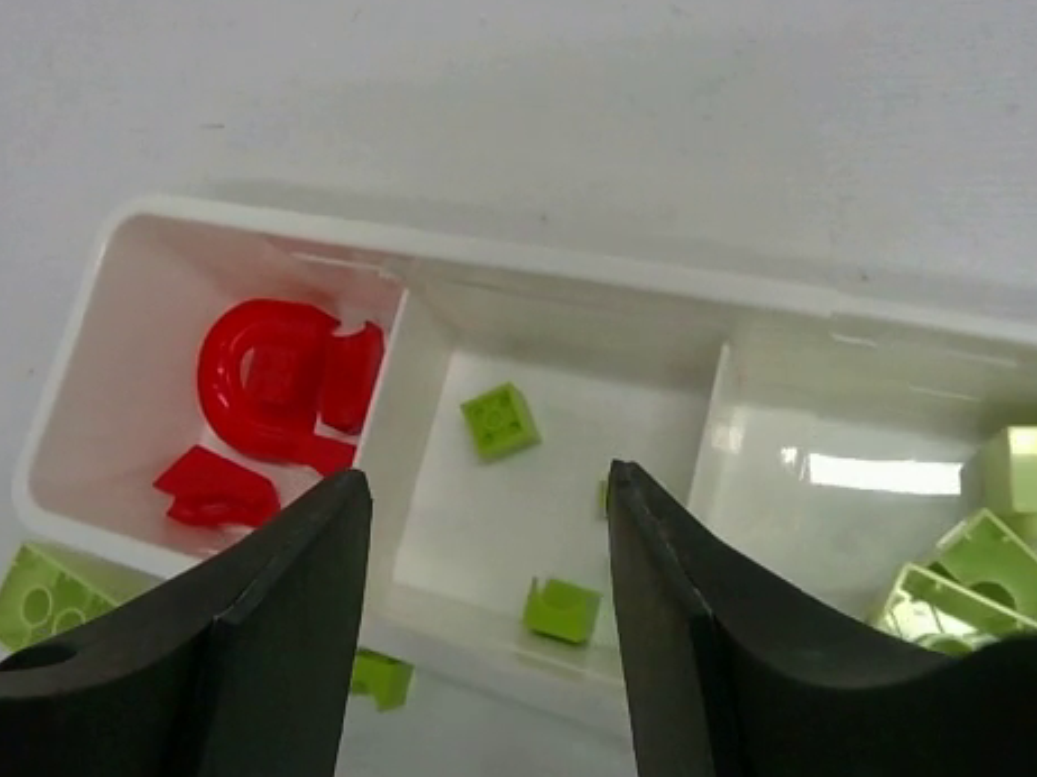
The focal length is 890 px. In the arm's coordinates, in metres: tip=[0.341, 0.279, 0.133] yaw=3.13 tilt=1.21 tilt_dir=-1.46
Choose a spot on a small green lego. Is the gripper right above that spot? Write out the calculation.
Small green lego: pixel (501, 421)
Spot straight below the gripper: (623, 553)
Offset right in the image ≈ -0.028 m
Offset up in the image ≈ 0.035 m
Image right, in the arm's axes = (cos(yaw), sin(yaw)) = (cos(3.13), sin(3.13)) = (-1.000, 0.012)
Image up, in the arm's axes = (-sin(yaw), cos(yaw)) = (-0.012, -1.000)
Move = offset right × image right + offset up × image up = -0.028 × (-1.000, 0.012) + 0.035 × (-0.012, -1.000) = (0.028, -0.035) m
Goal = tip + move = (0.341, 0.279) + (0.028, -0.035) = (0.369, 0.244) m
Distance to move = √(0.028² + (-0.035)²) = 0.045 m
Lined up (within 0.02 m)? 0.045 ≥ 0.02, so no
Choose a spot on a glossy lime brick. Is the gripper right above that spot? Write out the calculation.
Glossy lime brick: pixel (979, 555)
Spot straight below the gripper: (623, 553)
Offset right in the image ≈ 0.086 m
Offset up in the image ≈ -0.008 m
Image right, in the arm's axes = (cos(yaw), sin(yaw)) = (cos(3.13), sin(3.13)) = (-1.000, 0.012)
Image up, in the arm's axes = (-sin(yaw), cos(yaw)) = (-0.012, -1.000)
Move = offset right × image right + offset up × image up = 0.086 × (-1.000, 0.012) + (-0.008) × (-0.012, -1.000) = (-0.086, 0.009) m
Goal = tip + move = (0.341, 0.279) + (-0.086, 0.009) = (0.255, 0.288) m
Distance to move = √((-0.086)² + 0.009²) = 0.086 m
Lined up (within 0.02 m)? 0.086 ≥ 0.02, so no
